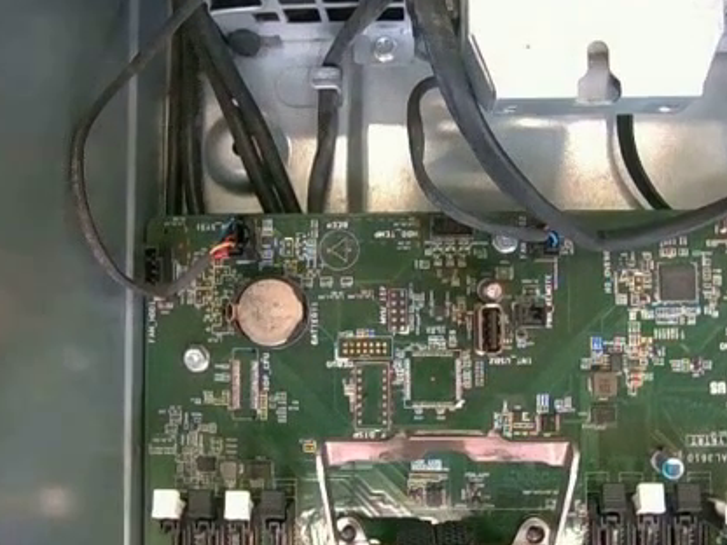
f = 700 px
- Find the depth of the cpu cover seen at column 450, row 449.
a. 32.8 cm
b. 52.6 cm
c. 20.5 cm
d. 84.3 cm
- c
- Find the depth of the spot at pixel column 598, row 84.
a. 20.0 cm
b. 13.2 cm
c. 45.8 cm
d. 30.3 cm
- b
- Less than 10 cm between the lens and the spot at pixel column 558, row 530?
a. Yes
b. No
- b
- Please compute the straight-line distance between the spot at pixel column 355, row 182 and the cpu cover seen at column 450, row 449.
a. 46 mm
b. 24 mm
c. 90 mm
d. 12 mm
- c
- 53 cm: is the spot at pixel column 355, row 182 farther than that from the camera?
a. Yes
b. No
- b
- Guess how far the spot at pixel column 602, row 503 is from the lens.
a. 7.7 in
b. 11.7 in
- a
